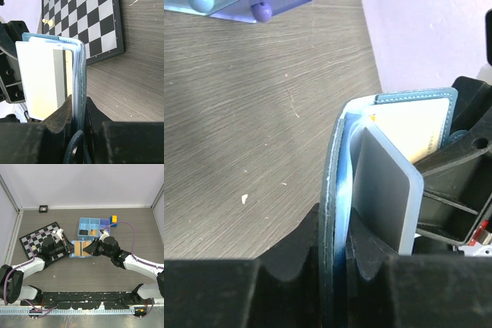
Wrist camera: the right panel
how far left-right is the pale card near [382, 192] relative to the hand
20 millimetres to the right
